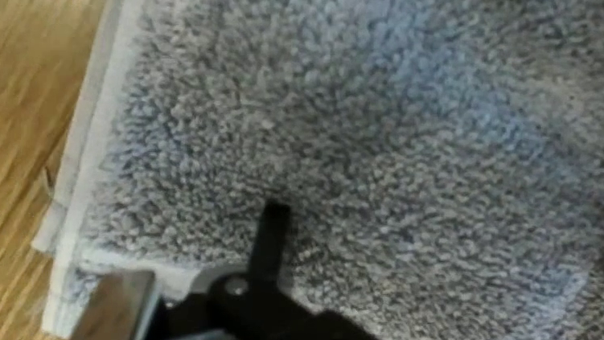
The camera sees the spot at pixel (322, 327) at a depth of 0.096 m.
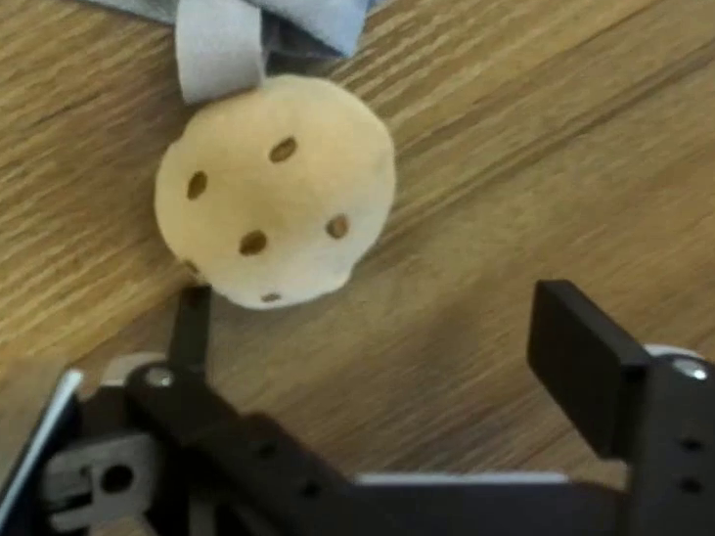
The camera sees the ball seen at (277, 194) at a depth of 0.143 m.
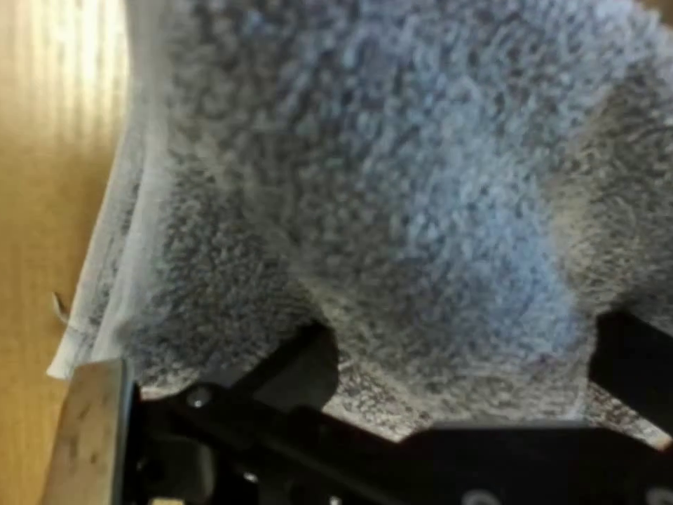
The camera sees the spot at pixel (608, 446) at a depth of 0.091 m.
